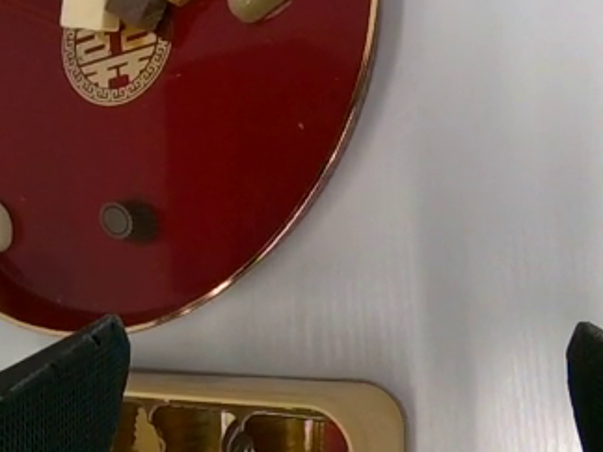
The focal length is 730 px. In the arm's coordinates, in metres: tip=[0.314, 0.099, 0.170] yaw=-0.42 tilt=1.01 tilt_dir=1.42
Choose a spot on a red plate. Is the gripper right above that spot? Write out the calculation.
Red plate: at (233, 138)
Going straight down, the gripper lands at: (504, 326)
Error right in the image ≈ -0.123 m
Error up in the image ≈ 0.085 m
Image right, in the arm's axes = (cos(yaw), sin(yaw)) = (cos(-0.42), sin(-0.42)) = (0.913, -0.408)
Image up, in the arm's axes = (-sin(yaw), cos(yaw)) = (0.408, 0.913)
Move = error right × image right + error up × image up = -0.123 × (0.913, -0.408) + 0.085 × (0.408, 0.913) = (-0.078, 0.128) m
New position = tip + move = (0.314, 0.099) + (-0.078, 0.128) = (0.236, 0.227) m
Length of the move = √((-0.078)² + 0.128²) = 0.150 m
Lined up (within 0.02 m)? 0.150 ≥ 0.02, so no
